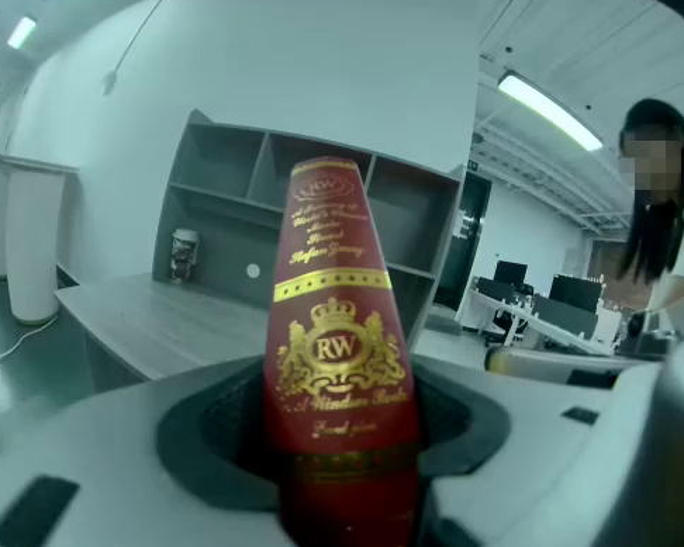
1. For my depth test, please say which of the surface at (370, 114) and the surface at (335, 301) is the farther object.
the surface at (370, 114)
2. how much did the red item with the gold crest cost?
Can't tell its price from the photo.
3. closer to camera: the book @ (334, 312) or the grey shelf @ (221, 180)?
the book
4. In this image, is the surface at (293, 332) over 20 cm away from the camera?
no
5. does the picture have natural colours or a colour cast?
Greenish-teal colour cast.
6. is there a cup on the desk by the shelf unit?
Yes, there's a cup on the left side of the desk.
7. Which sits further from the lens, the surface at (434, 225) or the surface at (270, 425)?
the surface at (434, 225)
